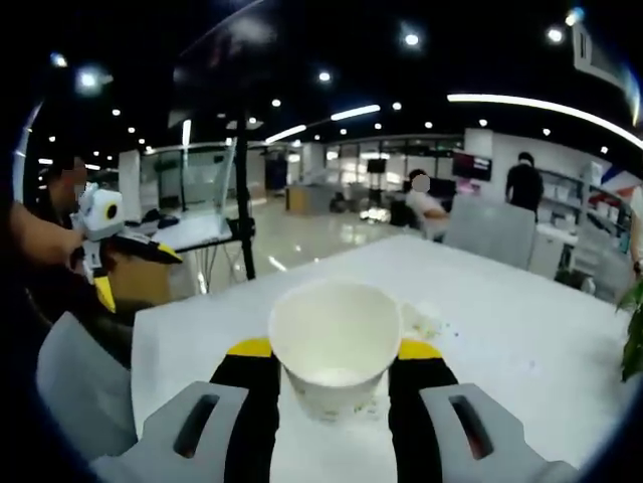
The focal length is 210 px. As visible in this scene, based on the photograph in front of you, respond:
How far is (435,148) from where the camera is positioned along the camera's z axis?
4627mm

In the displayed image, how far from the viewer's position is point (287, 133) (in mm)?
5337

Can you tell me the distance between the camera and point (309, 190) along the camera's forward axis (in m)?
5.130

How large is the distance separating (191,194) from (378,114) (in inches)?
221.71

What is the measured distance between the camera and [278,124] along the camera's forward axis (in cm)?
503.4

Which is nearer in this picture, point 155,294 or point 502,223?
point 502,223

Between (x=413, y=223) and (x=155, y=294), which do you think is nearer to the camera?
(x=155, y=294)

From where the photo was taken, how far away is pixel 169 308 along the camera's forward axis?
1.335 feet

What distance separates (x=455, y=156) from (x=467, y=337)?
8.850ft

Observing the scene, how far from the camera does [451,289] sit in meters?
0.547

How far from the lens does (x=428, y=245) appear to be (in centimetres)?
94.3

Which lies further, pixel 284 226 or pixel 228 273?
pixel 284 226

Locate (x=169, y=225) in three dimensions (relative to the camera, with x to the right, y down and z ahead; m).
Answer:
(-0.591, -0.068, 0.609)

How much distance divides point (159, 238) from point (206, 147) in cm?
613.4

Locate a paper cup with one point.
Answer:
[336, 347]

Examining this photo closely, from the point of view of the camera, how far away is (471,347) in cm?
32.0

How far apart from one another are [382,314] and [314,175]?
578.6 cm

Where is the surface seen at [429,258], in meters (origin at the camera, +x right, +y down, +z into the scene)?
(0.387, 0.053, 0.779)
